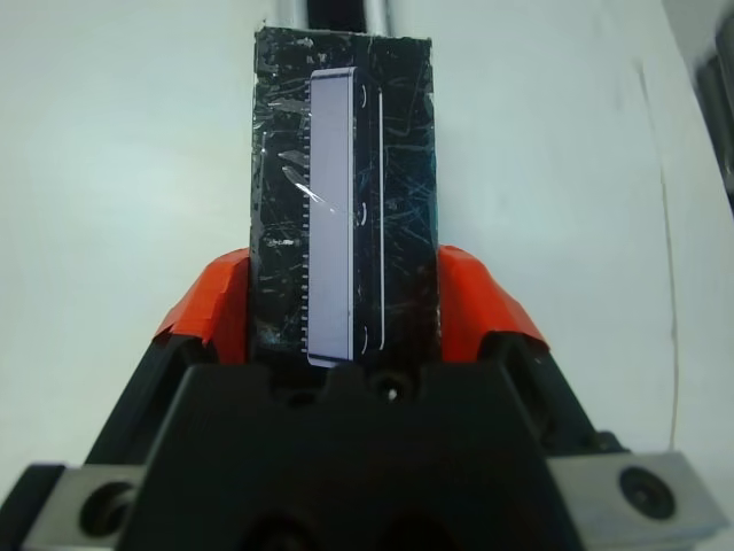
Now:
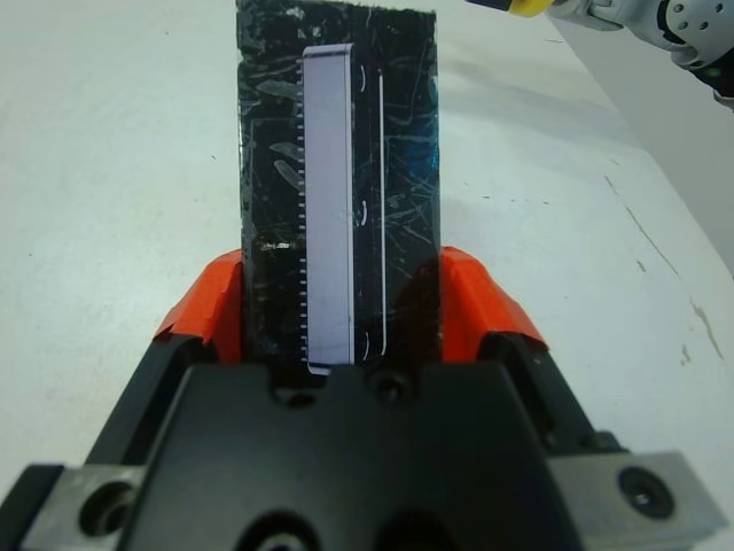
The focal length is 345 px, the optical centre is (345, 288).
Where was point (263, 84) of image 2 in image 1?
moved
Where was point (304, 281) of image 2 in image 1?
moved
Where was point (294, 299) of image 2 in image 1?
moved
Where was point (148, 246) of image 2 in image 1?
[186, 36]
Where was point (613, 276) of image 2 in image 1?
[566, 45]
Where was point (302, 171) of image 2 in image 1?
moved
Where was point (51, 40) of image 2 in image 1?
out of view
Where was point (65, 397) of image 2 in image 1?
[168, 142]
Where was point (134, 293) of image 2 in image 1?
[188, 72]
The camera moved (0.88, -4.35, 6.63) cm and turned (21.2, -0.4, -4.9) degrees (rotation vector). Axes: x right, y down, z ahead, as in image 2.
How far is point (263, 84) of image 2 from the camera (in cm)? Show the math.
Same point in image 1: it moved, so can't triangulate
Estimated depth ~ 10.4 cm
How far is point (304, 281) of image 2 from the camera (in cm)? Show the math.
Same point in image 1: it moved, so can't triangulate
Estimated depth ~ 10.2 cm
